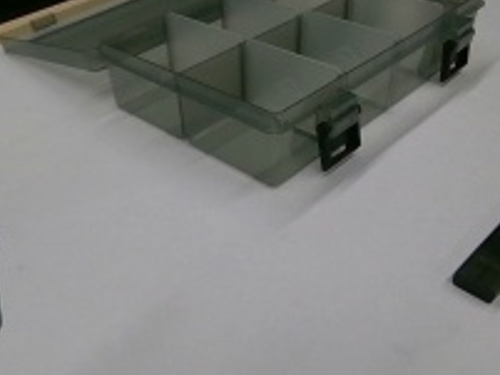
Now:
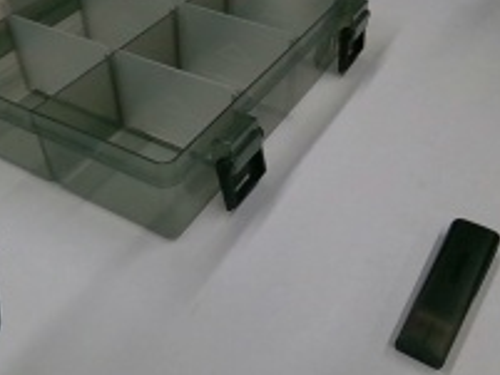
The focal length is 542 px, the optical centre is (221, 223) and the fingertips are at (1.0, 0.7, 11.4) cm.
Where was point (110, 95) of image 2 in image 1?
[238, 76]
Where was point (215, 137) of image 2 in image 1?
[319, 103]
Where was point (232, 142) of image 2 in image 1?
[333, 110]
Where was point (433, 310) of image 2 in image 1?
[493, 257]
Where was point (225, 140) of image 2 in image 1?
[327, 106]
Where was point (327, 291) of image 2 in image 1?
[400, 237]
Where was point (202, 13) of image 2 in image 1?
[322, 18]
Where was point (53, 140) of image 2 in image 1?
[189, 96]
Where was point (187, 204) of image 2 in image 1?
[290, 163]
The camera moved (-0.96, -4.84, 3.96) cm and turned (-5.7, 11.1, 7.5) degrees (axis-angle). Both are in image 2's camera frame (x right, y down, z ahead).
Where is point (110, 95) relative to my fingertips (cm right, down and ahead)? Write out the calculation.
In image 1: (238, 76)
Lens distortion: small
Corrected for the turn = (238, 76) rotated by (5.7, -11.1, -7.5) degrees = (107, 19)
Parallax in y = 19 - 95 = -76 px
Pixels from centre = 19 - 223 = -204 px
Depth = (focal length * move down - pixels from centre * move ahead) / parallax = (542 * (-4.84) - (-204) * 3.96) / (-76) = (-2623.28 - (-807.84)) / (-76) = -1815.44 / (-76) = 23.9 cm
Right of the camera = (x - centre x) * depth / focal length = (110 - 221) * 23.9 / 542 = -4.9 cm
Down from the camera = (y - centre y) * depth / focal length = (95 - 223) * 23.9 / 542 = -5.6 cm
Offset = (right, down, depth) - fingertips = (-4.9, -5.6, 23.9) - (1.0, 0.7, 11.4) = (-5.9, -6.3, 12.5) cm
Would the fingertips close on that exact spot? no
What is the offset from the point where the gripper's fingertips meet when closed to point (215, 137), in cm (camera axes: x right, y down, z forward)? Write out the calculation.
In image 1: (319, 103)
Lens distortion: small
Corrected for the turn = (319, 103) rotated by (5.7, -11.1, -7.5) degrees = (194, 42)
Parallax in y = 42 - 137 = -95 px
Pixels from centre = 42 - 223 = -181 px
Depth = (focal length * move down - pixels from centre * move ahead) / parallax = (542 * (-4.84) - (-181) * 3.96) / (-95) = (-2623.28 - (-716.76)) / (-95) = -1906.52 / (-95) = 20.1 cm
Right of the camera = (x - centre x) * depth / focal length = (215 - 221) * 20.1 / 542 = -0.2 cm
Down from the camera = (y - centre y) * depth / focal length = (137 - 223) * 20.1 / 542 = -3.2 cm
Offset = (right, down, depth) - fingertips = (-0.2, -3.2, 20.1) - (1.0, 0.7, 11.4) = (-1.2, -3.9, 8.7) cm
Would the fingertips close on that exact spot? no
